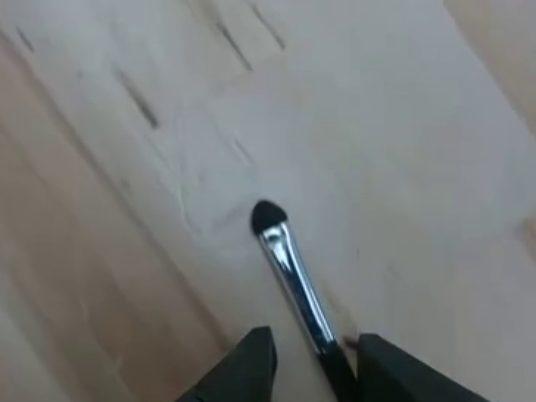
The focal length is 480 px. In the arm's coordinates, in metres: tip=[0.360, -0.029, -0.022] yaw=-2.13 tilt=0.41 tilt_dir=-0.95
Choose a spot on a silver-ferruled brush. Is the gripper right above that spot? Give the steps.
Silver-ferruled brush: pixel (289, 265)
Where the gripper would land: (314, 350)
Offset right in the image ≈ -0.007 m
Offset up in the image ≈ 0.019 m
Image right, in the arm's axes = (cos(yaw), sin(yaw)) = (cos(-2.13), sin(-2.13)) = (-0.531, -0.848)
Image up, in the arm's axes = (-sin(yaw), cos(yaw)) = (0.848, -0.531)
Move = offset right * image right + offset up * image up = -0.007 * (-0.531, -0.848) + 0.019 * (0.848, -0.531) = (0.020, -0.004) m
New position = tip + move = (0.360, -0.029) + (0.020, -0.004) = (0.380, -0.033) m
Distance to move = sqrt(0.020^2 + (-0.004)^2) = 0.02040 m
Lined up (within 0.02 m)? 0.02040 >= 0.02, so no
